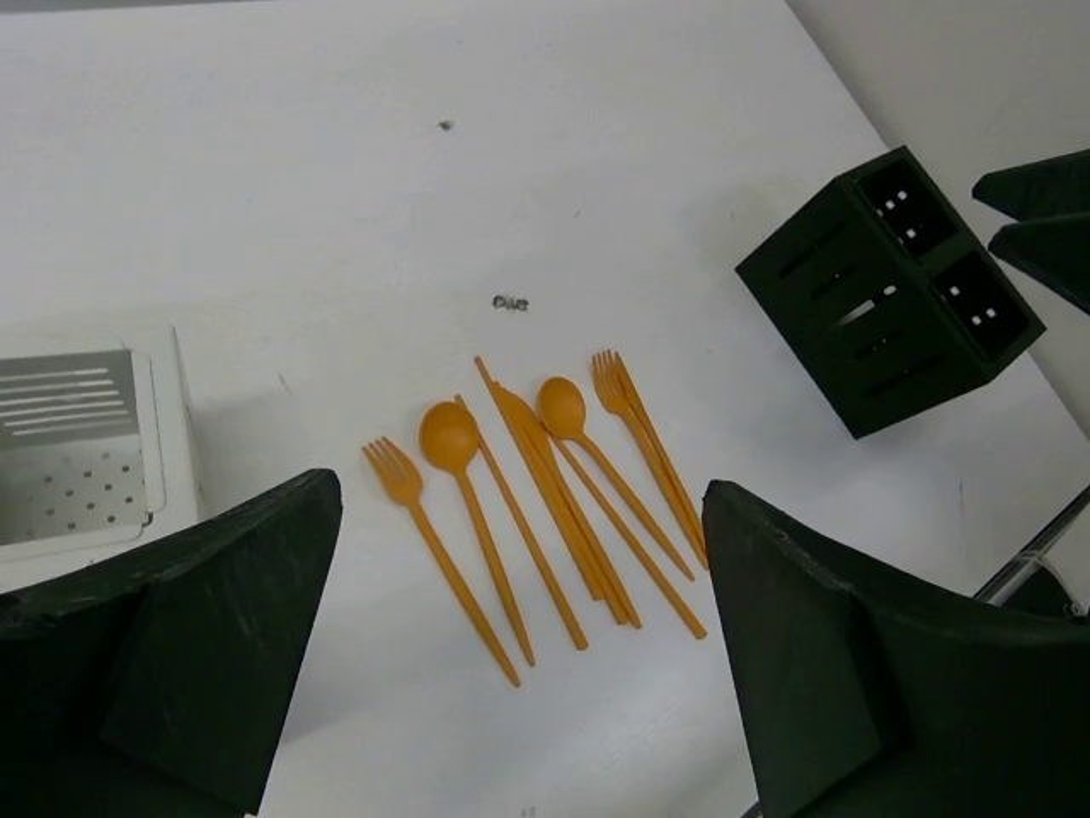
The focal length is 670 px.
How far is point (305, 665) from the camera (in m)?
0.372
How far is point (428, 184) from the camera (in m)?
0.521
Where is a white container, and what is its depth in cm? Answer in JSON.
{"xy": [96, 435], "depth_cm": 34.6}
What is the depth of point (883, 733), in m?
0.070
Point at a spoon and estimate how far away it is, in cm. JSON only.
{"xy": [448, 426], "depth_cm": 44.0}
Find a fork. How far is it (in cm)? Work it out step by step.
Location: (392, 464)
Edges: (378, 440), (520, 684)
Apparent size = √((520 - 378)² + (684 - 440)²) = 282 px
Real size ≈ 17.7 cm
Depth = focal length × real size / apparent size = 670 × 17.7 / 282 = 42.1 cm
